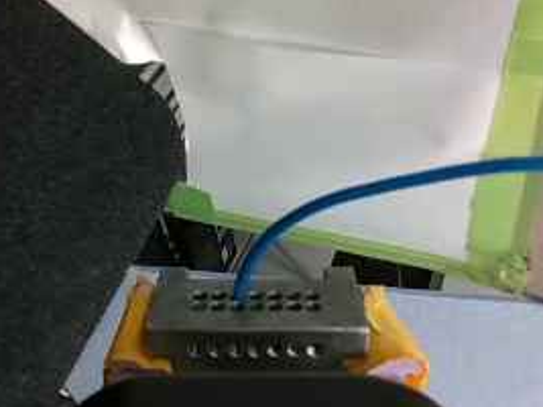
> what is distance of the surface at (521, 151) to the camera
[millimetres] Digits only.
412
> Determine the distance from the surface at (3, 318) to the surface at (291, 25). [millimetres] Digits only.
284
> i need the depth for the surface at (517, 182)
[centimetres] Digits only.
43.2
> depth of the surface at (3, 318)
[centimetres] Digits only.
41.5
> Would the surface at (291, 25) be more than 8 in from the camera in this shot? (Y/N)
Y.
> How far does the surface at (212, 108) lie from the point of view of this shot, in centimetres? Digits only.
52.8
